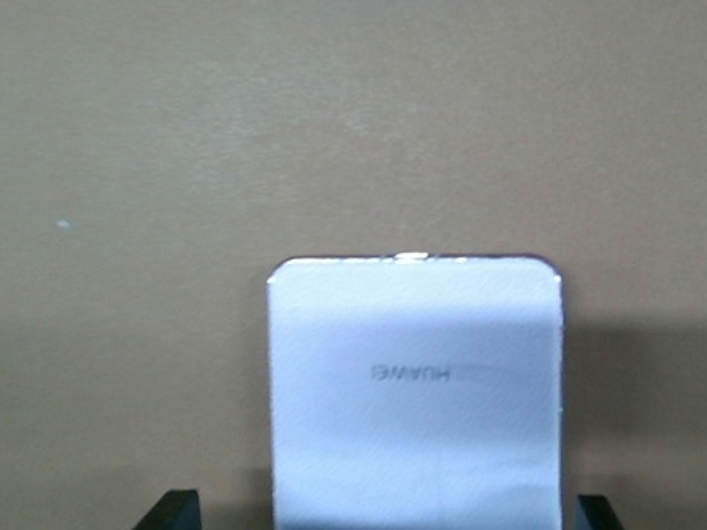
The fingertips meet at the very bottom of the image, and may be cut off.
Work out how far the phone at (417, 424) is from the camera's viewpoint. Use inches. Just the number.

6.2

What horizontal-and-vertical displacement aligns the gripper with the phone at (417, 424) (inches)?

0.2 right, then 1.0 up

